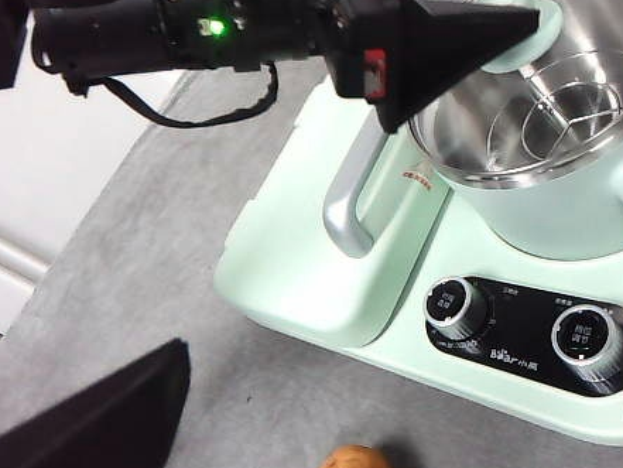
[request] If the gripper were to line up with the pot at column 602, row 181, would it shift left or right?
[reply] right
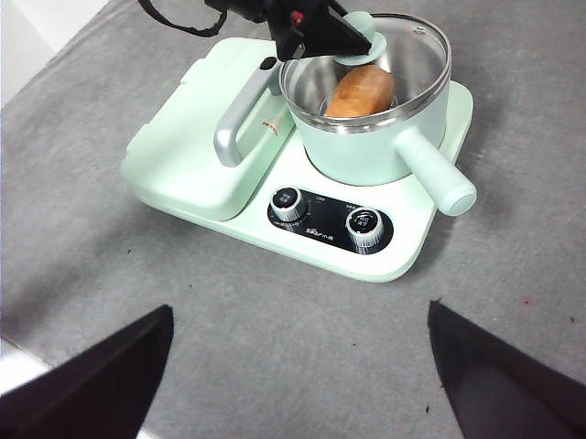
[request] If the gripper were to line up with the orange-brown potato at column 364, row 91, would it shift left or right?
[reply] right
